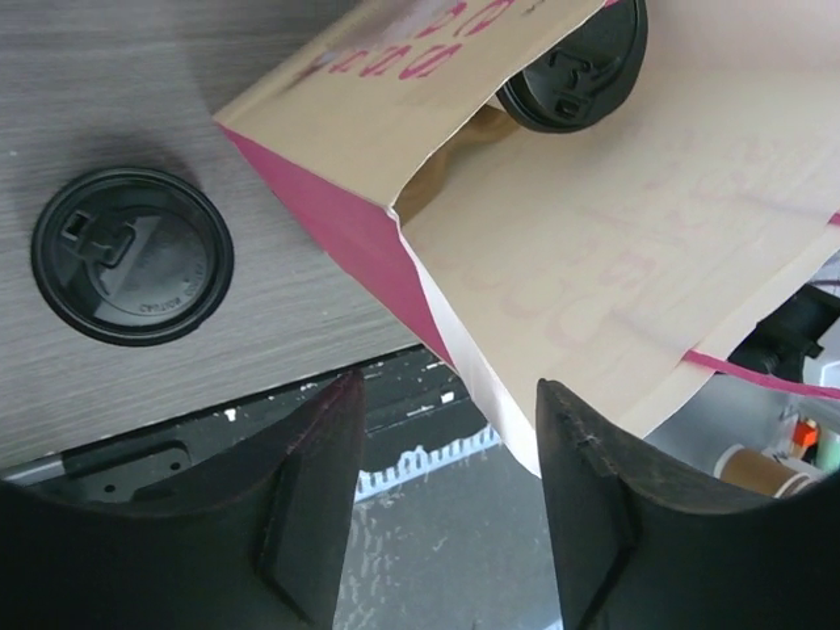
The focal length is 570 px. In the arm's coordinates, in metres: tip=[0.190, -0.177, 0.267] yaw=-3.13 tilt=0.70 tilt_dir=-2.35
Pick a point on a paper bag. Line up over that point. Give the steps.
Paper bag: at (610, 242)
Where the gripper would land: (242, 207)
Offset right in the image: about 0.120 m
Offset up in the image: about 0.007 m, ignoring height (the point only appears below the landing spot because of the viewpoint)
Image right, in the arm's axes = (cos(yaw), sin(yaw)) = (cos(-3.13), sin(-3.13)) = (-1.000, -0.012)
Image up, in the arm's axes = (-sin(yaw), cos(yaw)) = (0.012, -1.000)
Move = offset right * image right + offset up * image up = 0.120 * (-1.000, -0.012) + 0.007 * (0.012, -1.000) = (-0.120, -0.008) m
Goal = tip + move = (0.190, -0.177) + (-0.120, -0.008) = (0.070, -0.185) m
Distance to move = sqrt((-0.120)^2 + (-0.008)^2) = 0.120 m
Lined up before moving (within 0.02 m)? 0.120 >= 0.02, so no
